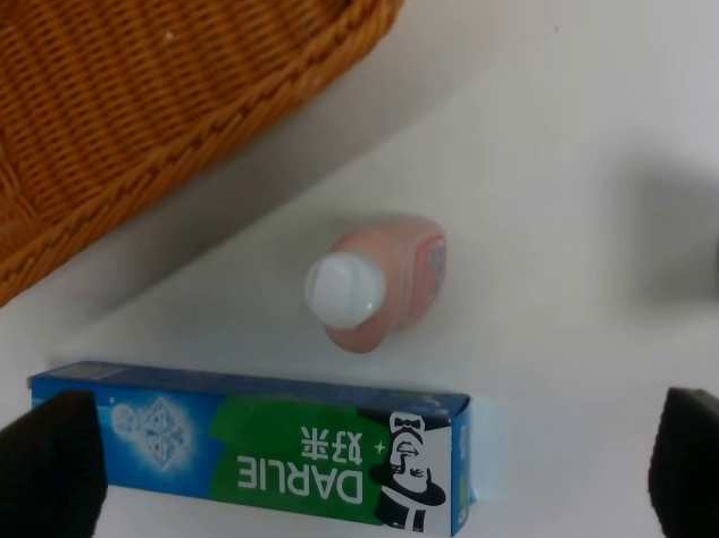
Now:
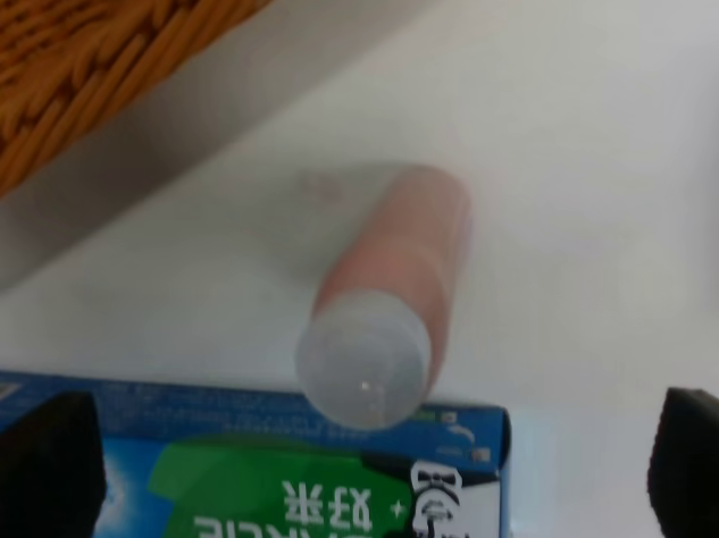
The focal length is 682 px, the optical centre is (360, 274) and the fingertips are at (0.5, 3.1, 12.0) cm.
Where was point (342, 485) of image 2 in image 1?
[342, 429]
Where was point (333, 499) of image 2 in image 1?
[335, 441]
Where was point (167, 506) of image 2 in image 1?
[219, 447]
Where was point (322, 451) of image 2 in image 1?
[330, 405]
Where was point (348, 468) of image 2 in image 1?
[347, 416]
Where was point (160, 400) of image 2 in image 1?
[224, 379]
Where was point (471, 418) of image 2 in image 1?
[442, 397]
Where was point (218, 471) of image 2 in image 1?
[258, 419]
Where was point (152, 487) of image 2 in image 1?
[211, 432]
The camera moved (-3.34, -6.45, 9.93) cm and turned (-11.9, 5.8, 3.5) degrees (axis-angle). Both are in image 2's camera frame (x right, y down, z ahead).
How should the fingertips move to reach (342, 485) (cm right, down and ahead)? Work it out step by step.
Match in image 1: (342, 429)
Lens distortion: small
Without the rotation = (342, 429) rotated by (11.9, -5.8, -3.5) degrees = (279, 288)
Disparity in y = 288 - 485 = -197 px
Pixels from centre = 288 - 274 = 14 px
Depth = (focal length * move down - pixels from centre * move ahead) / disparity = (682 * (-6.45) - 14 * 9.93) / (-197) = (-4398.9 - 139.02) / (-197) = -4537.92 / (-197) = 23.0 cm
Right of the camera = (x - centre x) * depth / focal length = (342 - 360) * 23.0 / 682 = -0.6 cm
Down from the camera = (y - centre y) * depth / focal length = (485 - 274) * 23.0 / 682 = 7.1 cm
Offset = (right, down, depth) - fingertips = (-0.6, 7.1, 23.0) - (0.5, 3.1, 12.0) = (-1.1, 4.0, 11.0) cm
Would closing now pinch that exact spot? no
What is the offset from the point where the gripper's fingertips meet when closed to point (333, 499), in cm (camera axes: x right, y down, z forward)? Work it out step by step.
Match in image 1: (335, 441)
Lens distortion: small
Without the rotation = (335, 441) rotated by (11.9, -5.8, -3.5) degrees = (273, 300)
Disparity in y = 300 - 499 = -199 px
Pixels from centre = 300 - 274 = 26 px
Depth = (focal length * move down - pixels from centre * move ahead) / disparity = (682 * (-6.45) - 26 * 9.93) / (-199) = (-4398.9 - 258.18) / (-199) = -4657.08 / (-199) = 23.4 cm
Right of the camera = (x - centre x) * depth / focal length = (333 - 360) * 23.4 / 682 = -0.9 cm
Down from the camera = (y - centre y) * depth / focal length = (499 - 274) * 23.4 / 682 = 7.7 cm
Offset = (right, down, depth) - fingertips = (-0.9, 7.7, 23.4) - (0.5, 3.1, 12.0) = (-1.4, 4.6, 11.4) cm
Would closing now pinch that exact spot? no
